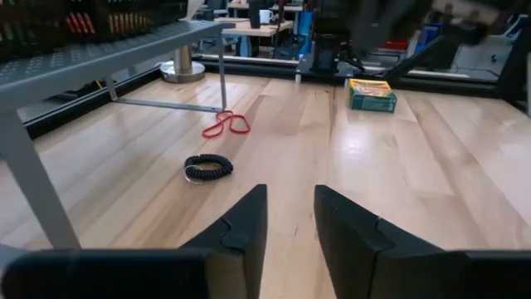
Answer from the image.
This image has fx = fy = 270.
**Question:** If the gripper's shell got scuffed by the black coil, which side, right or left in the camera's view, would the scuff least likely be on?
**Answer:** Right.

**Question:** If I draw an arrow from the black coil to the gripper, does it point left or right?
**Answer:** Right.

